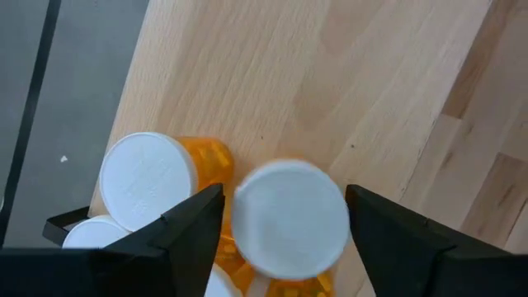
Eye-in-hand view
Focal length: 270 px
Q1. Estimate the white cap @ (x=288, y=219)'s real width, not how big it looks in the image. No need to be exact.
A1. About 4 cm

